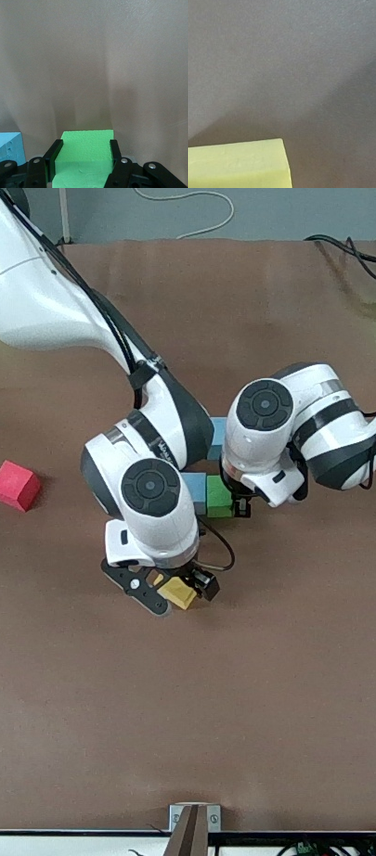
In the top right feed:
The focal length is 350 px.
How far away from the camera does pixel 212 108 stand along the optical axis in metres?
0.193

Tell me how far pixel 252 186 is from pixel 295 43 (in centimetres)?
8.7

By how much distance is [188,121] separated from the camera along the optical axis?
19.3 cm

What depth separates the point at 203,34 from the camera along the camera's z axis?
19.0 centimetres

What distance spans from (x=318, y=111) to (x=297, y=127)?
14 mm

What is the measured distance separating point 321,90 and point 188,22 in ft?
0.268

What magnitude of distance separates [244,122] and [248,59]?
1.38 inches

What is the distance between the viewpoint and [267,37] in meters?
0.192

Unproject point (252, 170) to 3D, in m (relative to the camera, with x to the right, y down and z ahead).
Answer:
(-0.012, 0.031, 0.139)

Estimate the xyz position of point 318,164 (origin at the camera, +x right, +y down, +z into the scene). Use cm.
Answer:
(2.0, 3.9, 19.6)

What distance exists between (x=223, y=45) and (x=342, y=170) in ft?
0.312

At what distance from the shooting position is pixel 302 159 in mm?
196

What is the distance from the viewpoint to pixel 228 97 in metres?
0.193

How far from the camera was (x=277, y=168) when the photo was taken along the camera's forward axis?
0.452 feet

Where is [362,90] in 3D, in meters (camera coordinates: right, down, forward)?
(0.043, -0.001, 0.195)

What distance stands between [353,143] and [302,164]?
3.0 cm

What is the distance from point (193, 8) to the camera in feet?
0.621

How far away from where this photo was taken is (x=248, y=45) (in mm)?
192
